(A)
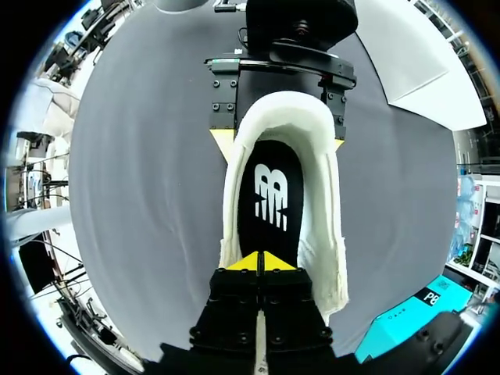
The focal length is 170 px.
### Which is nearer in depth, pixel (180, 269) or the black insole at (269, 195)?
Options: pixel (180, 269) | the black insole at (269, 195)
the black insole at (269, 195)

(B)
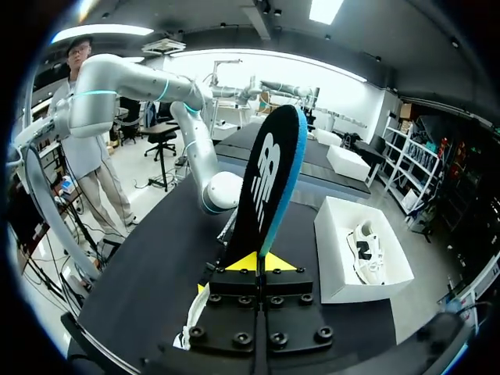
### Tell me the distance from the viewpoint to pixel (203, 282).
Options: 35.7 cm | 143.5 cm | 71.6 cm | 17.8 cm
35.7 cm

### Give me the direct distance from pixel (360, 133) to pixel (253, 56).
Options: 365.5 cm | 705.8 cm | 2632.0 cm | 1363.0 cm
365.5 cm

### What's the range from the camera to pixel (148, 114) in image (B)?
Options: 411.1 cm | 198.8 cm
198.8 cm

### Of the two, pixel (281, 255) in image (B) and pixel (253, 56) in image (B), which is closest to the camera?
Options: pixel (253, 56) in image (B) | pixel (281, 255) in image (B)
pixel (281, 255) in image (B)

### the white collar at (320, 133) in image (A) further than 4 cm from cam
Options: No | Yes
Yes

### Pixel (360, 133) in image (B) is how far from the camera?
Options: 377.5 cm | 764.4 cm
377.5 cm

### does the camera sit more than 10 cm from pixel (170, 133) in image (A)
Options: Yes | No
Yes

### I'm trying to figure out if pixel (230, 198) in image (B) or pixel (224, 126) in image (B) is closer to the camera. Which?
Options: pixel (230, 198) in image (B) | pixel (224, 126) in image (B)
pixel (230, 198) in image (B)

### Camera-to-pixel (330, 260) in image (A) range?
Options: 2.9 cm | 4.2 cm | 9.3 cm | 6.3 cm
9.3 cm

